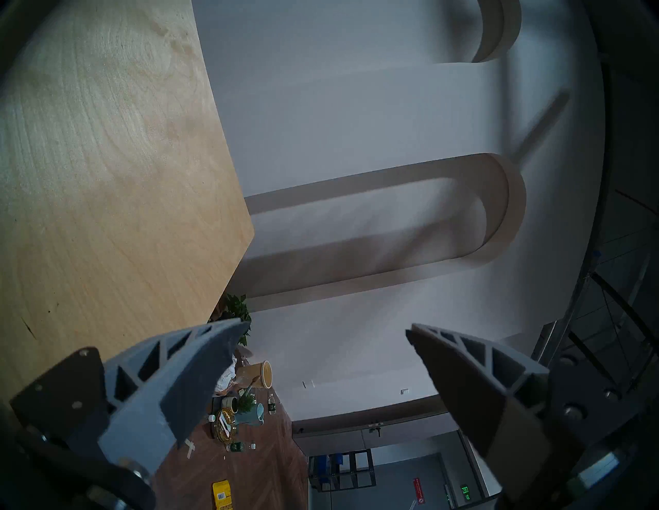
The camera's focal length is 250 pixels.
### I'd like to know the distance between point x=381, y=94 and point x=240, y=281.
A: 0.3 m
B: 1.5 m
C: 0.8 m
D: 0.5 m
B: 1.5 m

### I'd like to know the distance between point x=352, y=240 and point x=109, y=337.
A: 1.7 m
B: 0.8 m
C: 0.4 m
A: 1.7 m

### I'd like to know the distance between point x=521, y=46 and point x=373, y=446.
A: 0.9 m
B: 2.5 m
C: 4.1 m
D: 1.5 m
C: 4.1 m

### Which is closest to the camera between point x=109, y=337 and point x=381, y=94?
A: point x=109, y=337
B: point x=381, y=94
A: point x=109, y=337

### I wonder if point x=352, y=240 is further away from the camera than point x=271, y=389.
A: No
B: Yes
A: No

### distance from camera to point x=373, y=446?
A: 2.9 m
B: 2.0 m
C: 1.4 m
A: 2.9 m

